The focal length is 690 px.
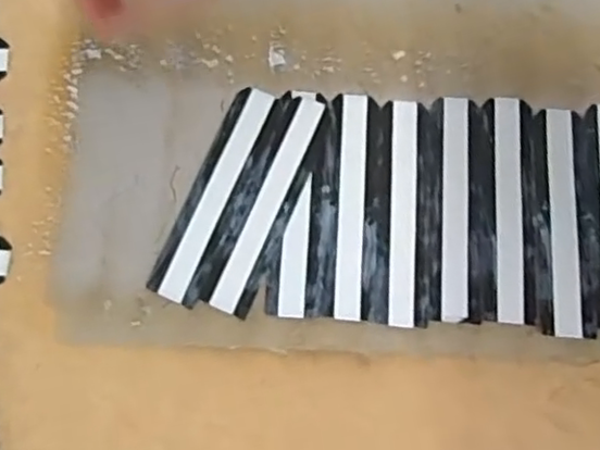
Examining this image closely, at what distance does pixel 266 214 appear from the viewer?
41.7cm

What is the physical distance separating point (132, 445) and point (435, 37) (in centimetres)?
31.3

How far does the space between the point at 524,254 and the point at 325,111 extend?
0.488 feet

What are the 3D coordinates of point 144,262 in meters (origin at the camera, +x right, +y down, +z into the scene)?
(-0.094, 0.022, 0.407)

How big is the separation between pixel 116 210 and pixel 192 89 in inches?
3.56

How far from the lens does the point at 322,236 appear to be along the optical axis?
41.9cm

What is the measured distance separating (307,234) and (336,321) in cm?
5.4

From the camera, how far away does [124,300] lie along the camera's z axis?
1.318 feet

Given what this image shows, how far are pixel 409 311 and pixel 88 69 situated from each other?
248 mm

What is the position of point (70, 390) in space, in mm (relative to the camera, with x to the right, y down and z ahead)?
(-132, 95, 390)

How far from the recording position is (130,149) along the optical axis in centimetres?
42.0

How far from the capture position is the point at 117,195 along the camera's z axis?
0.414 meters

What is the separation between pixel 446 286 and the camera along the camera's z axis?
42.2 centimetres

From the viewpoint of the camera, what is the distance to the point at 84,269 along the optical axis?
0.403 metres

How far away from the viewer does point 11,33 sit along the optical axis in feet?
1.402

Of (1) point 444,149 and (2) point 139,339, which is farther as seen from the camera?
(1) point 444,149

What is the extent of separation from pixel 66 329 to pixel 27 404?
46mm

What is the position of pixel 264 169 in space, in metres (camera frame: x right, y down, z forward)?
(-0.022, -0.035, 0.422)

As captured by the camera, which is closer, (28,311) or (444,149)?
(28,311)

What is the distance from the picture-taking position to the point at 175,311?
40.3cm

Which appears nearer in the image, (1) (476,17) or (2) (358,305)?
(2) (358,305)
